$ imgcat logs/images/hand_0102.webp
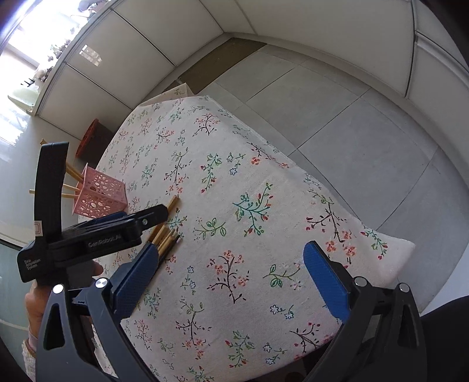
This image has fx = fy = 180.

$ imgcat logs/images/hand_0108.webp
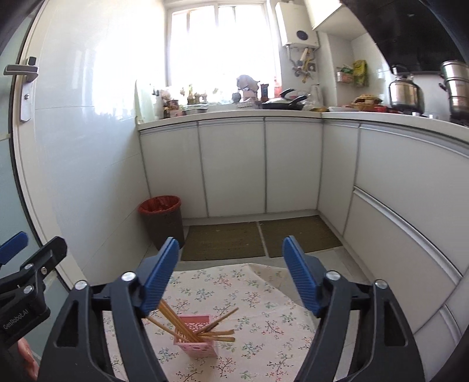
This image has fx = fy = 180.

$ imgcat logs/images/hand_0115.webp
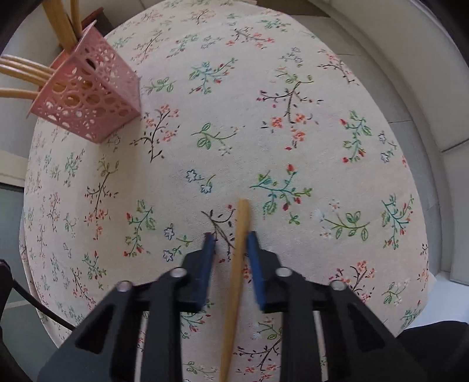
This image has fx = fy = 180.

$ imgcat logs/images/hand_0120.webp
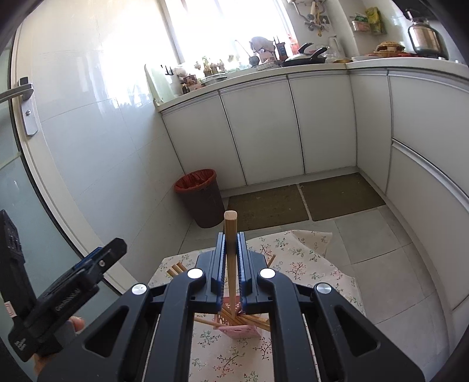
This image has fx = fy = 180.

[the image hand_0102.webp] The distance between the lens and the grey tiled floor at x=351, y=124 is 15.9in.
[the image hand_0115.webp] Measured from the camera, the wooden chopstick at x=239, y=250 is 4.9in away.
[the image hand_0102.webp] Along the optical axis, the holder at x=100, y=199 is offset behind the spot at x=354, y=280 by 8.1in.
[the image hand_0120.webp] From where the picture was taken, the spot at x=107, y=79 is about 22.6in away.
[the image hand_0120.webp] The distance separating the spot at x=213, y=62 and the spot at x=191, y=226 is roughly 54.9in.
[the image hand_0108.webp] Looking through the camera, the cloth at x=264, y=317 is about 15.2in away.
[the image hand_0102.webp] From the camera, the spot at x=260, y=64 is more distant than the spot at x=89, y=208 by 16.0in.
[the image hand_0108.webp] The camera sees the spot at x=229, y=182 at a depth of 46.2in.
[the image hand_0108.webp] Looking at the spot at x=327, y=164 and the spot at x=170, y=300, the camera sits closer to the spot at x=170, y=300.
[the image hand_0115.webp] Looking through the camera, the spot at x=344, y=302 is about 2.1in away.
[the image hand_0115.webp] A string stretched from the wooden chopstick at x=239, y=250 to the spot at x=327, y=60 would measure 8.1in.
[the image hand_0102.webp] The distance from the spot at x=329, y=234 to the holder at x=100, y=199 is 14.0in.
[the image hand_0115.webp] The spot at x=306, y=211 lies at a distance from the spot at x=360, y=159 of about 2.6in.
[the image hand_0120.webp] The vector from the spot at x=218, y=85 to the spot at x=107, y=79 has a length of 23.9in.
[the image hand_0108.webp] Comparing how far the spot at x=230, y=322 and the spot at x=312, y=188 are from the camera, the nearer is the spot at x=230, y=322.
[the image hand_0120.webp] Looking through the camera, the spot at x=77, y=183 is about 17.5in away.
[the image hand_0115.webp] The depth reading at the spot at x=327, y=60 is 5.2in.
